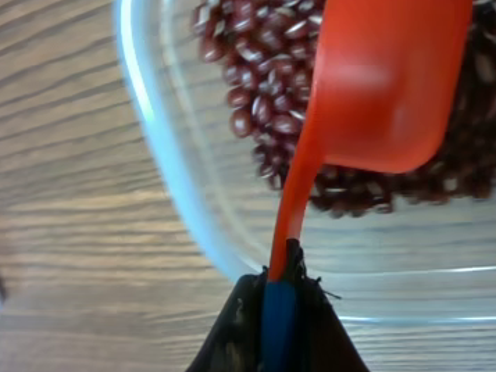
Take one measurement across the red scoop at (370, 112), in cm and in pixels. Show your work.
Physical size ≈ 3.1 cm
Endpoints: (310, 99), (445, 130)
Size in pixels = sqrt((445 - 310)^2 + (130 - 99)^2) = 139 px
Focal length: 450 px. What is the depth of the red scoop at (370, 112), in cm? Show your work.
Distance from the camera = focal length * physical size / size in pixels = 450 * 3.1 / 139 = 10.0 cm
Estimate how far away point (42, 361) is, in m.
0.282
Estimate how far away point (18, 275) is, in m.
0.254
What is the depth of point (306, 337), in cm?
6.8
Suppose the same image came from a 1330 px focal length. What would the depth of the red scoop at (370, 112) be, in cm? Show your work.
Distance from the camera = focal length * physical size / size in pixels = 1330 * 3.1 / 139 = 29.7 cm
